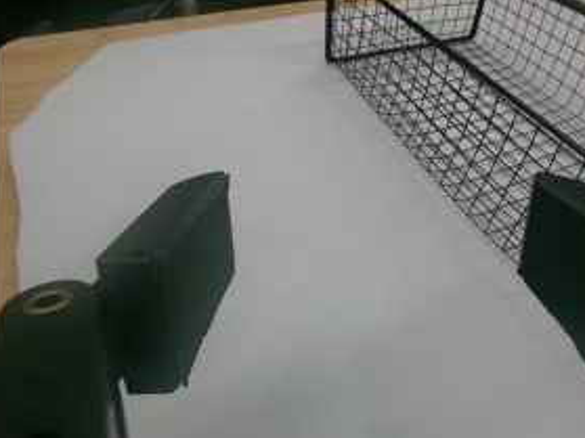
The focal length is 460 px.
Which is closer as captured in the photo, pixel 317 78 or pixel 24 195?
pixel 24 195

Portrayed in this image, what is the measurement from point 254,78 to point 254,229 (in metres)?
0.16

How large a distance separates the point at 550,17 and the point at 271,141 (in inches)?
13.66

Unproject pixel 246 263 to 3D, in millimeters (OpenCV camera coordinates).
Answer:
(-22, 22, 229)

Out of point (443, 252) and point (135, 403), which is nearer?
point (135, 403)

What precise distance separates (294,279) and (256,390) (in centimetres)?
5.6

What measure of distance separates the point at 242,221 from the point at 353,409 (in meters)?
0.12

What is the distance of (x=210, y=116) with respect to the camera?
319 millimetres

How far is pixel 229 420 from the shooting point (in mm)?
176

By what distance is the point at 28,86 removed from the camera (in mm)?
381

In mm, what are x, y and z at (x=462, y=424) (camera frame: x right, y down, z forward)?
(66, 80, 169)

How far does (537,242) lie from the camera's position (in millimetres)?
94

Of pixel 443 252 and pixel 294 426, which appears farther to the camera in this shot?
pixel 443 252

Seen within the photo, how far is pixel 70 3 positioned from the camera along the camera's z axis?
6.601 ft

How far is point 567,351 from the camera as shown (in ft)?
0.62

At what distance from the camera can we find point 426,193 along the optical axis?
0.26 metres

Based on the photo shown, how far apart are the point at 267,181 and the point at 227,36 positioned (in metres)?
0.20

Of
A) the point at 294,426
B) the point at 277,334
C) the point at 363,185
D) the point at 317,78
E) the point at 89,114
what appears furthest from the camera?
the point at 317,78

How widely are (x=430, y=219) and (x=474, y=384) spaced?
0.10 meters

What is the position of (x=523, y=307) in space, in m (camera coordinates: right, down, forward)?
(0.109, 0.042, 0.204)

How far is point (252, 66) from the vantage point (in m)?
0.37

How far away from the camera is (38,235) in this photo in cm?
24.6

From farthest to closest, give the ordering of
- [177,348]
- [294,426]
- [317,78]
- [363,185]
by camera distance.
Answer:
[317,78]
[363,185]
[294,426]
[177,348]
